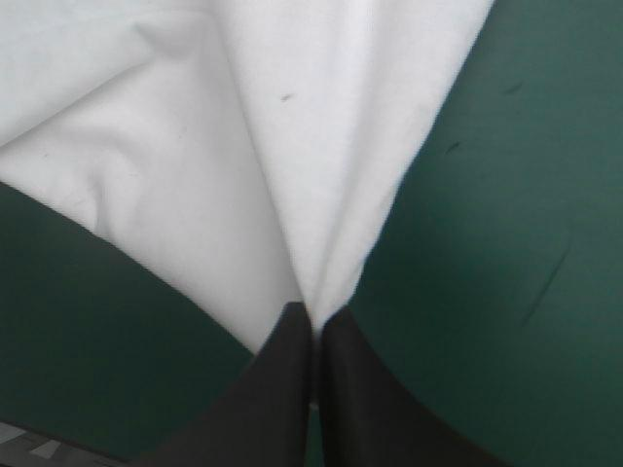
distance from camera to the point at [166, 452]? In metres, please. 0.061
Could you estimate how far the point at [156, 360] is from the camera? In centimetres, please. 22.9
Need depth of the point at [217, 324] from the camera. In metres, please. 0.222
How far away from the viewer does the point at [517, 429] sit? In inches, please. 7.7
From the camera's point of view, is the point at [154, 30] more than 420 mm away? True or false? False
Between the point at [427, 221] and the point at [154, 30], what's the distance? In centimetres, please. 14.3
